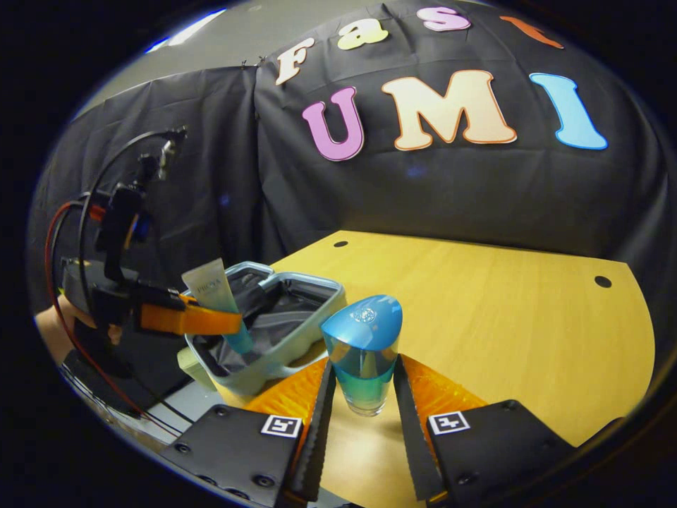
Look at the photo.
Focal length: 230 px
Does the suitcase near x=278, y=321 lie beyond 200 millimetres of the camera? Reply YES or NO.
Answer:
YES.
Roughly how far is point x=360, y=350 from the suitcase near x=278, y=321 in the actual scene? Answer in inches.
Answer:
Approximately 16.4 inches.
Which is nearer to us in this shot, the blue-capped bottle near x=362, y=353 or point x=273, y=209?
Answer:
Pretty sure it's the blue-capped bottle near x=362, y=353.
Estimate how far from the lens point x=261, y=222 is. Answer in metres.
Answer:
Point x=261, y=222 sits about 1.189 metres away.
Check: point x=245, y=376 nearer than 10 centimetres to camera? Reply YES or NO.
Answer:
NO.
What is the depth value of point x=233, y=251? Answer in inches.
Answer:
Close to 44.9 inches.
